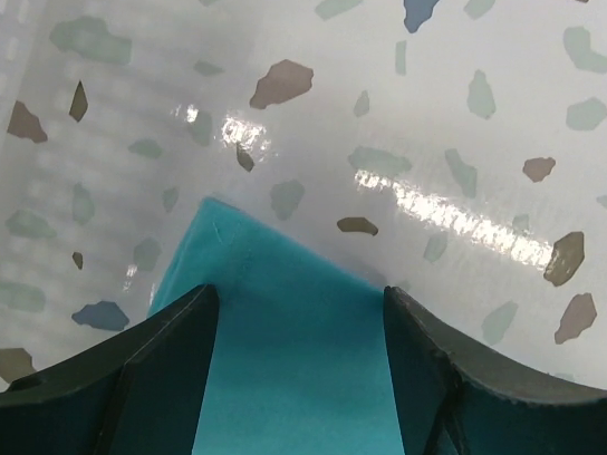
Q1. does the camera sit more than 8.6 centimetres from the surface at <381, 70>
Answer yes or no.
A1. yes

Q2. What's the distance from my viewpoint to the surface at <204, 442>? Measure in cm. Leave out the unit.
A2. 16.3

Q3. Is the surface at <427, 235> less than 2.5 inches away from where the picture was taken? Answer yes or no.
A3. no

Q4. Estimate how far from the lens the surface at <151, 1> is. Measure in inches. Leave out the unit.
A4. 5.6

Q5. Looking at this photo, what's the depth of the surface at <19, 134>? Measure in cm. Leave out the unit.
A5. 14.9

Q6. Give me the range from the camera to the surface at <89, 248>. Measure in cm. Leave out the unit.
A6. 15.5

